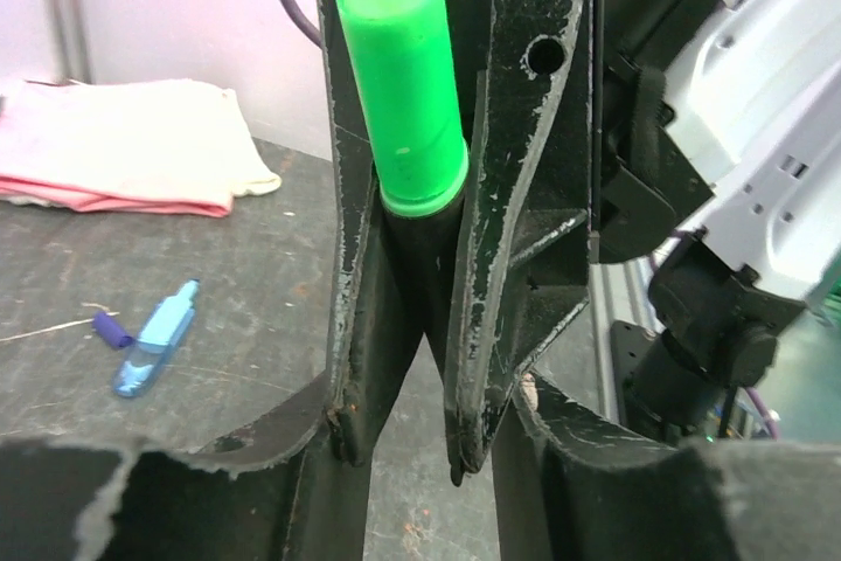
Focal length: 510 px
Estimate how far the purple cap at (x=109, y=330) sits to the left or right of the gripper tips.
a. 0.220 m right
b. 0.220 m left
b.

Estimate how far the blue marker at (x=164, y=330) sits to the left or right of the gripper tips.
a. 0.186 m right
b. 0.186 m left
b.

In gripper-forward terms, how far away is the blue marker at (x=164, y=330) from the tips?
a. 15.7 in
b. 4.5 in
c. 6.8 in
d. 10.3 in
b.

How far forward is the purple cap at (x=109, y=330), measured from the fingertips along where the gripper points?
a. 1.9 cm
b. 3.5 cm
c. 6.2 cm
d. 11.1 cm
d.

